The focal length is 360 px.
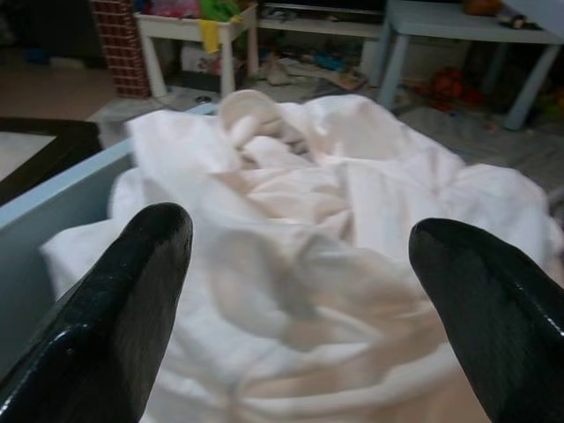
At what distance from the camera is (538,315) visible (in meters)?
0.061

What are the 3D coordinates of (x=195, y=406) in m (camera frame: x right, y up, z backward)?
(-0.048, -0.106, -0.191)

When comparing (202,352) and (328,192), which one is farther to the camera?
(328,192)

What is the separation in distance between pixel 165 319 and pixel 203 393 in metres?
0.128

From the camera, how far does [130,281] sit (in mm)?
64

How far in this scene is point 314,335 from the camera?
17.3 centimetres

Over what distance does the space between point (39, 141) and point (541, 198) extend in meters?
0.961

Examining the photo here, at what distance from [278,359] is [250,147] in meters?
0.183

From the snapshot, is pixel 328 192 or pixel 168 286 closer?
pixel 168 286

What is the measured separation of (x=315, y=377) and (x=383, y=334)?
0.127ft

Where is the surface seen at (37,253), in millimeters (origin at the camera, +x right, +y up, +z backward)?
(-208, -36, -299)

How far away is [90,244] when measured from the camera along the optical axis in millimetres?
270

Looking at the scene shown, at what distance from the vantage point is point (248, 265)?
179 mm

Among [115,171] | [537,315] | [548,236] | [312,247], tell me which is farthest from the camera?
[115,171]

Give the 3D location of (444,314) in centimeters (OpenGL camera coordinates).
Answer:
(4.0, -2.6, -8.8)

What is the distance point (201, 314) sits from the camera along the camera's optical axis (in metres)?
0.194

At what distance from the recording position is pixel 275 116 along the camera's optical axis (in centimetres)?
32.6

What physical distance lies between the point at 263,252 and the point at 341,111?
0.200 metres

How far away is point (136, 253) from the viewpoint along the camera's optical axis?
70 mm

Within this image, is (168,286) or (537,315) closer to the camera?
(537,315)

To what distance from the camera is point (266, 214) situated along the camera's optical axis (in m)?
0.251

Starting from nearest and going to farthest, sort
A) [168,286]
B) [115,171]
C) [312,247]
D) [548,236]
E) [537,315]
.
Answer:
[537,315] < [168,286] < [312,247] < [548,236] < [115,171]

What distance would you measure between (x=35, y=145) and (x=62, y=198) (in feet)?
2.133
